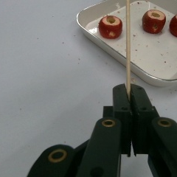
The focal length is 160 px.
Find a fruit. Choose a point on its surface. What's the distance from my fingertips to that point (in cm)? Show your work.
Where the fingertips would meet: at (125, 97), depth ≈ 11.2 cm
Fruit: at (110, 26), depth ≈ 18.4 cm
Forward = object depth - fingertip depth = 18.4 - 11.2 = 7.2 cm
Right of the fingertips ≈ -1.0 cm
Down from the fingertips ≈ -7.7 cm
Straight-line distance = √(forward² + right² + down²) = √(7.2² + (-1.0)² + (-7.7)²) = 10.6 cm
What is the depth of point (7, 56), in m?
0.17
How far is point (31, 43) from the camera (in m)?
0.19
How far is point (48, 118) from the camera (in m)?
0.14
